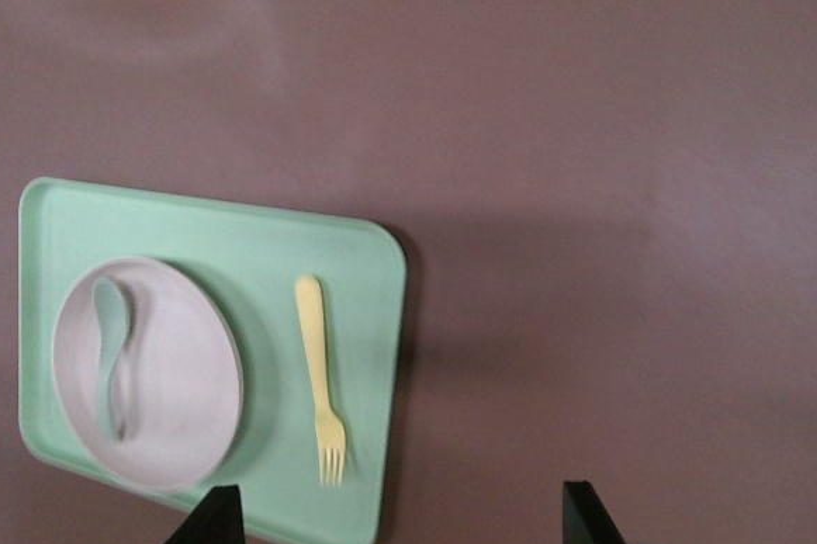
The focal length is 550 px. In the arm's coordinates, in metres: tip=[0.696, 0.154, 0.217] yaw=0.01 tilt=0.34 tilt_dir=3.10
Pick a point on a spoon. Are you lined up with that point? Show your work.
Spoon: at (113, 305)
Spot straight below the gripper: (527, 349)
Offset right in the picture ≈ -0.342 m
Offset up in the picture ≈ 0.024 m
Picture right, in the arm's axes = (cos(yaw), sin(yaw)) = (cos(0.01), sin(0.01)) = (1.000, 0.010)
Picture up, in the arm's axes = (-sin(yaw), cos(yaw)) = (-0.010, 1.000)
Move = offset right × picture right + offset up × picture up = -0.342 × (1.000, 0.010) + 0.024 × (-0.010, 1.000) = (-0.342, 0.021) m
Goal = tip + move = (0.696, 0.154) + (-0.342, 0.021) = (0.354, 0.175) m
Length of the move = √((-0.342)² + 0.021²) = 0.343 m
Lined up (within 0.02 m)? 0.343 ≥ 0.02, so no
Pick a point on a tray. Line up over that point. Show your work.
Tray: at (243, 252)
Spot straight below the gripper: (527, 349)
Offset right in the picture ≈ -0.223 m
Offset up in the picture ≈ 0.067 m
Picture right, in the arm's axes = (cos(yaw), sin(yaw)) = (cos(0.01), sin(0.01)) = (1.000, 0.010)
Picture up, in the arm's axes = (-sin(yaw), cos(yaw)) = (-0.010, 1.000)
Move = offset right × picture right + offset up × picture up = -0.223 × (1.000, 0.010) + 0.067 × (-0.010, 1.000) = (-0.224, 0.065) m
Goal = tip + move = (0.696, 0.154) + (-0.224, 0.065) = (0.472, 0.219) m
Length of the move = √((-0.224)² + 0.065²) = 0.233 m
Lined up already (within 0.02 m)? 0.233 ≥ 0.02, so no
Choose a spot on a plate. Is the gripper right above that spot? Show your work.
Plate: at (177, 374)
Spot straight below the gripper: (527, 349)
Offset right in the picture ≈ -0.295 m
Offset up in the picture ≈ -0.036 m
Picture right, in the arm's axes = (cos(yaw), sin(yaw)) = (cos(0.01), sin(0.01)) = (1.000, 0.010)
Picture up, in the arm's axes = (-sin(yaw), cos(yaw)) = (-0.010, 1.000)
Move = offset right × picture right + offset up × picture up = -0.295 × (1.000, 0.010) + (-0.036) × (-0.010, 1.000) = (-0.295, -0.039) m
Goal = tip + move = (0.696, 0.154) + (-0.295, -0.039) = (0.401, 0.115) m
Length of the move = √((-0.295)² + (-0.039)²) = 0.298 m
Lined up (within 0.02 m)? 0.298 ≥ 0.02, so no
